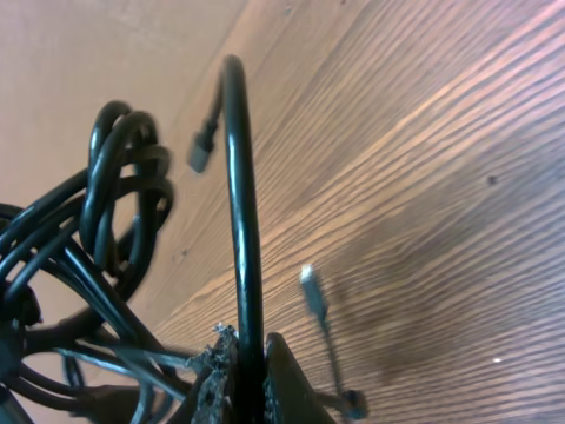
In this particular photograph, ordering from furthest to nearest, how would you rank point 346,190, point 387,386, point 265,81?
point 265,81, point 346,190, point 387,386

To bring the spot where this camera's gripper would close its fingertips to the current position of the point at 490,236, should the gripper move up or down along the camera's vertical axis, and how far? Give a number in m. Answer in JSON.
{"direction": "up", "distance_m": 0.023}

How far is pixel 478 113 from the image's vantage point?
199 mm

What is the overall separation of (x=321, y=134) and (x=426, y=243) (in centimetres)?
13.5

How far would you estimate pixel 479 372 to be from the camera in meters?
0.170

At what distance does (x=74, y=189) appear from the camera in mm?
107

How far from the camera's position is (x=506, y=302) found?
0.551 ft

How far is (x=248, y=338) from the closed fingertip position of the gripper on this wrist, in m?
0.018

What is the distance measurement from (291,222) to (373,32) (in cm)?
15.5

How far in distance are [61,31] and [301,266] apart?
523 millimetres

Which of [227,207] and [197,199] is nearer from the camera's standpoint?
[227,207]

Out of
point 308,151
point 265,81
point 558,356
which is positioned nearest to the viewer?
point 558,356

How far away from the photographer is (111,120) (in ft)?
0.372

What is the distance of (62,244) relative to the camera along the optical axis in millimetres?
109

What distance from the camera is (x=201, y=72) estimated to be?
0.623 metres

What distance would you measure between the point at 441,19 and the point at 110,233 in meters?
0.227

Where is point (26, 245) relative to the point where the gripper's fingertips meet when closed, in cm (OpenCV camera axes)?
(-6.8, -2.5, 1.0)

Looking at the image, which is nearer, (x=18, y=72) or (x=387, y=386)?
(x=387, y=386)

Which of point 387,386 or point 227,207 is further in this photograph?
point 227,207

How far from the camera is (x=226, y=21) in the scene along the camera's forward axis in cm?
55.9

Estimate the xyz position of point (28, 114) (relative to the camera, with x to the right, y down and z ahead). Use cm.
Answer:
(-45.5, -17.4, 65.6)

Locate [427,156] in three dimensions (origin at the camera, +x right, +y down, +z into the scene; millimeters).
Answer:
(81, -31, 219)

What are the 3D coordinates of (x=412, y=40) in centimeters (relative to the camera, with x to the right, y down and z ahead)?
(8.3, -11.1, 25.0)

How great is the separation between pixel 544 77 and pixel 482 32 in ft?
0.160

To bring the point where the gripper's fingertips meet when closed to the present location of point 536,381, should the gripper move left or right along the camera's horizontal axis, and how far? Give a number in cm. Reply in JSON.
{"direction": "right", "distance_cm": 10.3}

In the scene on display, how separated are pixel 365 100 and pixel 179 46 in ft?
1.376

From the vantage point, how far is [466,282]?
0.604 ft
